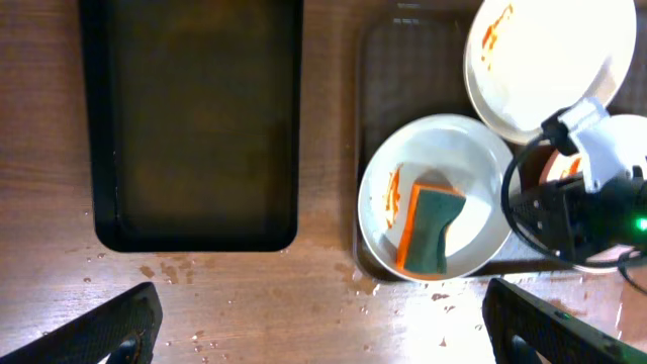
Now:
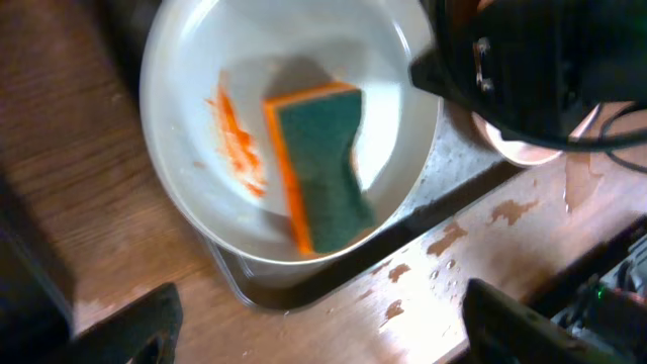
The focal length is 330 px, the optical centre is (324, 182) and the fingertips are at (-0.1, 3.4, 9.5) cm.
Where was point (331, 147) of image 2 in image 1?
[438, 219]
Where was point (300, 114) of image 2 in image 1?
[428, 196]
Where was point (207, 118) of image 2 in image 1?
[386, 180]
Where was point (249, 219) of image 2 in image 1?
[377, 235]
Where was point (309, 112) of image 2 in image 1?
[433, 197]
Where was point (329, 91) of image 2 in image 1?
[447, 191]
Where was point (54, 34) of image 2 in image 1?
[334, 115]
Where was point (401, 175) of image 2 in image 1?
[472, 257]
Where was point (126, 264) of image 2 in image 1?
[310, 223]
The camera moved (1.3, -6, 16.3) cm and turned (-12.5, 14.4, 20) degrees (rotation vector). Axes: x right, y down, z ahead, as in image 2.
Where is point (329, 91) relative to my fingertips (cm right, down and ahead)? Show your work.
Same point in image 1: (447, 191)
Lens distortion: too large to triangulate
Depth by eye ≈ 19.7 cm
Right of the camera = (x - centre x) * depth / focal length = (329 - 324) * 19.7 / 330 = 0.3 cm
Down from the camera = (y - centre y) * depth / focal length = (91 - 182) * 19.7 / 330 = -5.4 cm
From the fingertips = (right, down, depth) - fingertips = (0.3, -5.4, 19.7) - (-0.1, 3.4, 9.5) = (0.4, -8.8, 10.2) cm
Would closing now pinch that exact spot? no
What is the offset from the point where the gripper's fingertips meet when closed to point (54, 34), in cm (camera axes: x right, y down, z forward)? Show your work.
Same point in image 1: (334, 115)
Lens distortion: small
Without the rotation = (334, 115) rotated by (12.5, -14.4, -20) degrees = (209, 49)
Shift in x = 209 - 54 = 155 px
Pixels from centre = 209 - 324 = -115 px
Depth = (focal length * move right - pixels from centre * move ahead) / shift = (330 * 1.3 - (-115) * 16.3) / 155 = (429 - (-1874.5)) / 155 = 2303.5 / 155 = 14.9 cm
Right of the camera ≈ -12.4 cm
Down from the camera ≈ -6.7 cm
From the fingertips = (right, down, depth) - fingertips = (-12.4, -6.7, 14.9) - (-0.1, 3.4, 9.5) = (-12.3, -10.1, 5.4) cm
Would closing now pinch that exact spot? no
